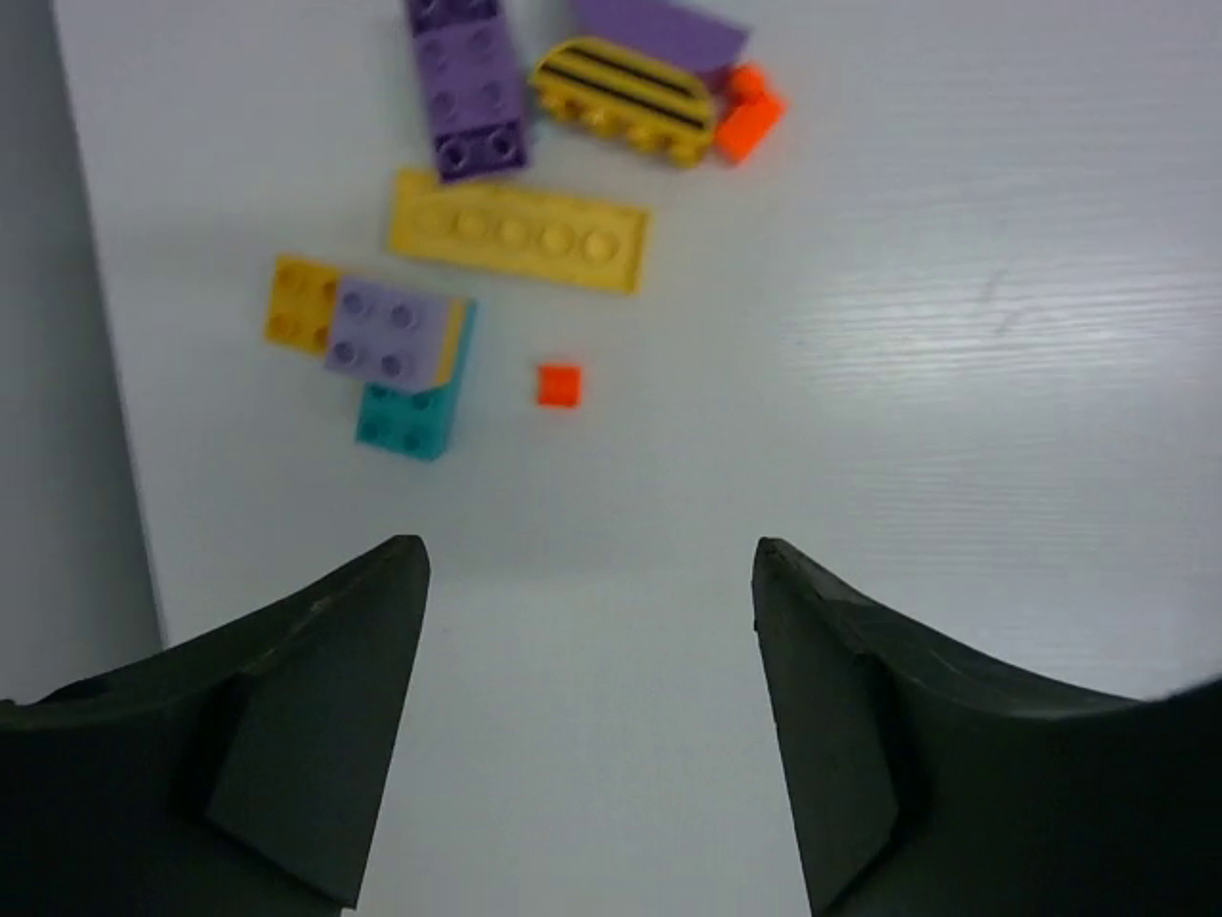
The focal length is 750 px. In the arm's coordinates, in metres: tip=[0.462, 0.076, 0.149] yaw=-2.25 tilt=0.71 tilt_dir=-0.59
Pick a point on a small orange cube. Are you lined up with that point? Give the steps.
Small orange cube: at (558, 381)
Where the gripper would land, going straight down: (633, 443)
Offset right in the image: about -0.029 m
Offset up in the image: about 0.026 m
Image right, in the arm's axes = (cos(yaw), sin(yaw)) = (cos(-2.25), sin(-2.25)) = (-0.628, -0.778)
Image up, in the arm's axes = (-sin(yaw), cos(yaw)) = (0.778, -0.628)
Move = offset right * image right + offset up * image up = -0.029 * (-0.628, -0.778) + 0.026 * (0.778, -0.628) = (0.038, 0.006) m
Goal = tip + move = (0.462, 0.076) + (0.038, 0.006) = (0.500, 0.082) m
Distance to move = sqrt(0.038^2 + 0.006^2) = 0.038 m
Lined up (within 0.02 m)? 0.038 >= 0.02, so no
